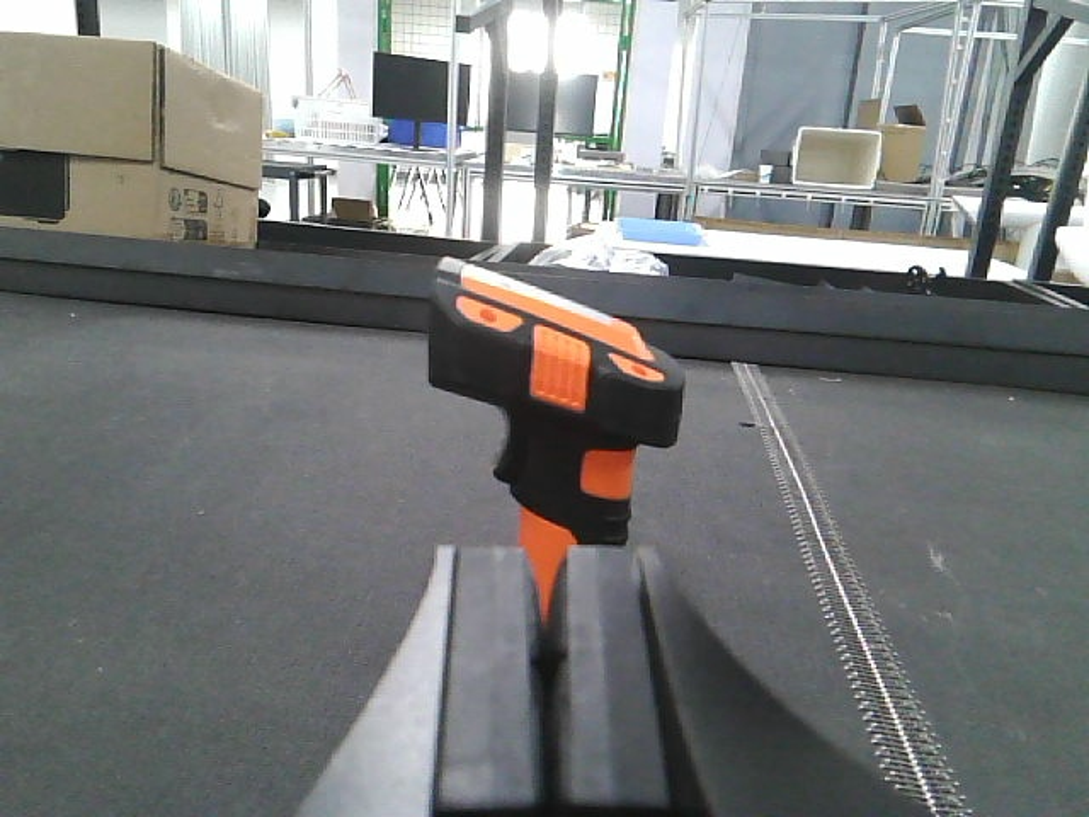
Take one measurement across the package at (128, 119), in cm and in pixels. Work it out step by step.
Physical span ~ 21.5 cm
Edge pixels: (120, 235), (135, 41)
Span in the image = sqrt((135 - 120)**2 + (235 - 41)**2) = 195 px
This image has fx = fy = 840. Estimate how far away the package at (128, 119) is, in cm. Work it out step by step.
Depth = focal length * physical span / span in the image = 840 * 21.5 / 195 = 92.6 cm
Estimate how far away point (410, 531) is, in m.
0.489
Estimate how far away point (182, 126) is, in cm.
99.6
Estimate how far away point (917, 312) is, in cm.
86.6
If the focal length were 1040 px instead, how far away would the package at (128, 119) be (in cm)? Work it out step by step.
Depth = focal length * physical span / span in the image = 1040 * 21.5 / 195 = 114.7 cm
